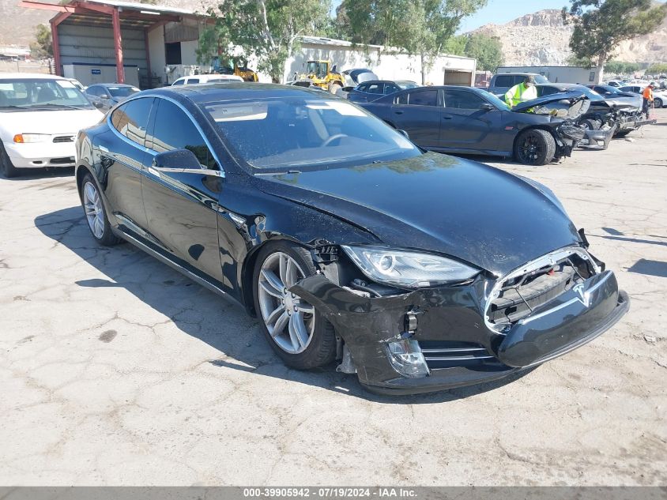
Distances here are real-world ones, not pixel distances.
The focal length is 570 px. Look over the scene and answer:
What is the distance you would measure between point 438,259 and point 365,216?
47 cm

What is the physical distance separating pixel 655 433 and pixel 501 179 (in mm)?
1792

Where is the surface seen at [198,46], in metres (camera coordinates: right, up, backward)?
(-8.63, 13.06, -36.63)

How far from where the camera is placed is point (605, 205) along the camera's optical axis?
7.41m

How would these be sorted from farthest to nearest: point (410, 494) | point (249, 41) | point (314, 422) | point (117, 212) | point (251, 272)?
point (249, 41), point (117, 212), point (251, 272), point (314, 422), point (410, 494)

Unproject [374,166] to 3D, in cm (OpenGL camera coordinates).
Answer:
(28, 57, -387)

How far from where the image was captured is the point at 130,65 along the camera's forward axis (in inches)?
1707

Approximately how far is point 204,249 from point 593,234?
4.16 metres

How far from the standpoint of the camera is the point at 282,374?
334 centimetres

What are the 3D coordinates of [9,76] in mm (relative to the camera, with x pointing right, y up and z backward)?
(-5608, 3005, -9887)

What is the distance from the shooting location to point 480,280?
2.78m

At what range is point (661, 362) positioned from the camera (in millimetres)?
3381

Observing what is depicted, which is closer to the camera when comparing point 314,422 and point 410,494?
point 410,494

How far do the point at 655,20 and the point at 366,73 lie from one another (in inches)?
1369

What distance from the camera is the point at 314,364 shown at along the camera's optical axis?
3.18 meters

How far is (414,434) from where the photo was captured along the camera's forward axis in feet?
9.06

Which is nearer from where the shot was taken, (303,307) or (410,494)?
(410,494)

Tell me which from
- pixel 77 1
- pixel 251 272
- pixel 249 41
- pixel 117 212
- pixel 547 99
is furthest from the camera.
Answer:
pixel 77 1

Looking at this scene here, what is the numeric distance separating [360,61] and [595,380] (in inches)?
1635

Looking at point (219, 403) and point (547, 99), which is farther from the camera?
point (547, 99)

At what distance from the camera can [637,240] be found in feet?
19.1

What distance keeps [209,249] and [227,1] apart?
92.3 feet

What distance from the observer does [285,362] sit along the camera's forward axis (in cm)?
336
